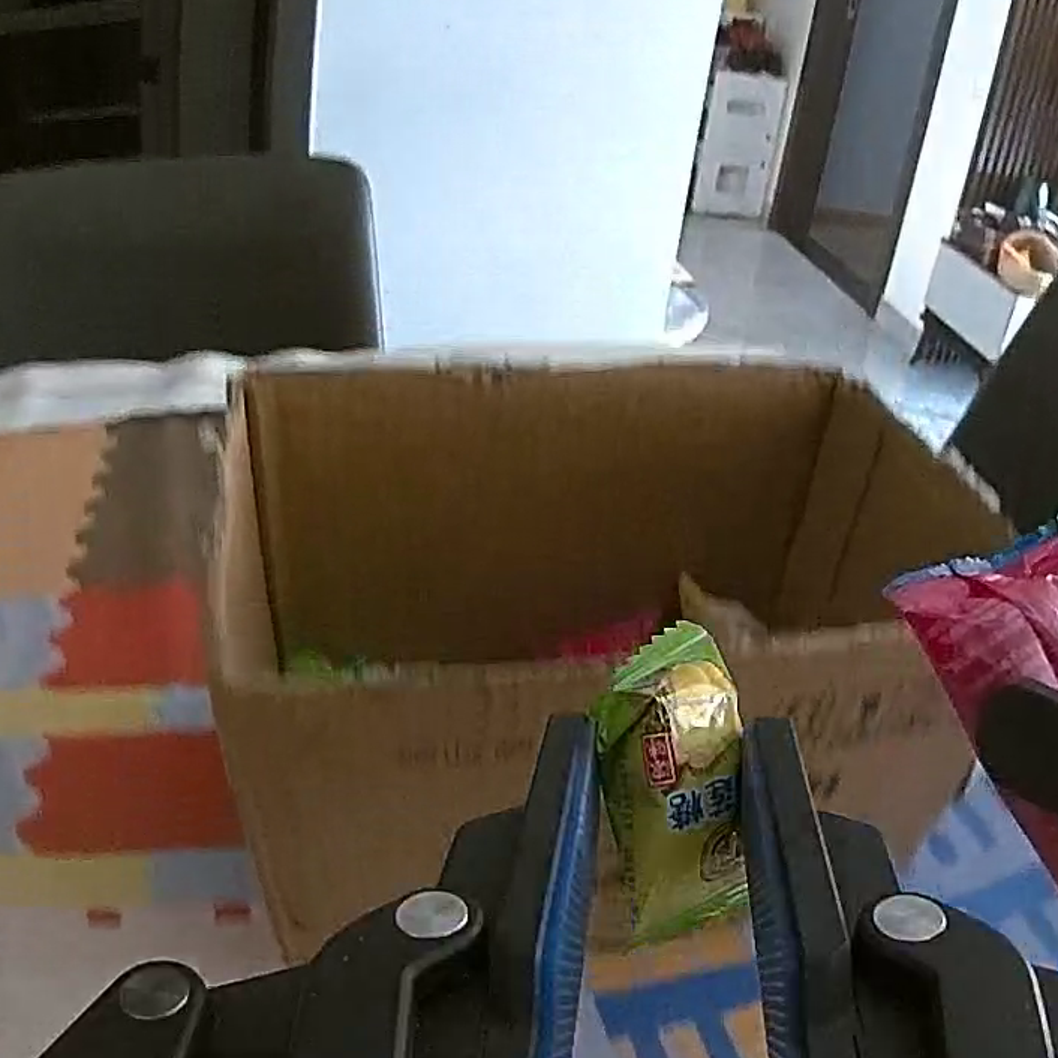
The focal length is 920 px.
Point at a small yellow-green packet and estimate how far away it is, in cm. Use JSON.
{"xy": [666, 720], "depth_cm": 11.8}
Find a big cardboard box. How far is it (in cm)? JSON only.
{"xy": [417, 523], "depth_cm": 33.5}
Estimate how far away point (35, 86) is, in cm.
234.2
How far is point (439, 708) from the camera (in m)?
0.19
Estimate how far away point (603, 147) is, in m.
1.34
